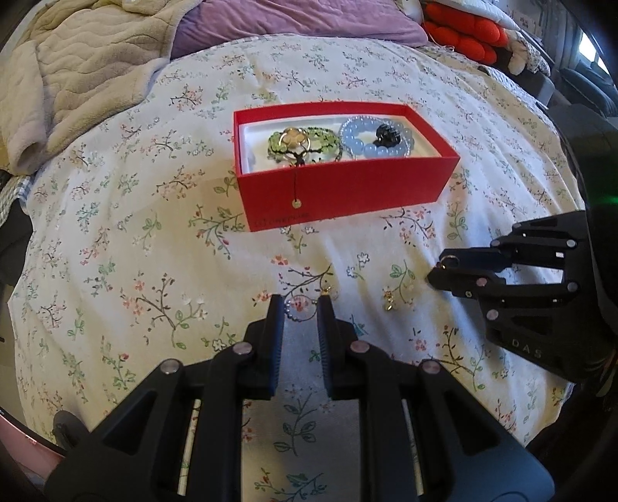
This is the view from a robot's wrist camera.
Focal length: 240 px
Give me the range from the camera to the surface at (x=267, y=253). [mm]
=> 172
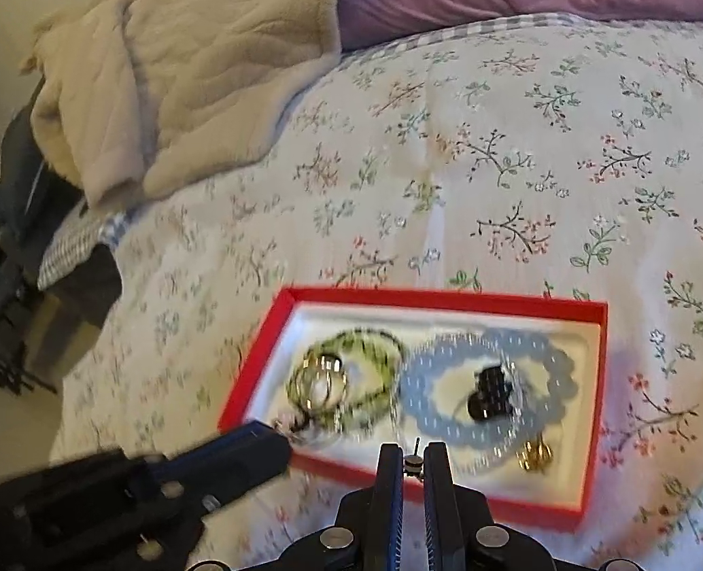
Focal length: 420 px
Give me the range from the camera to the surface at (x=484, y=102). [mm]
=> 329
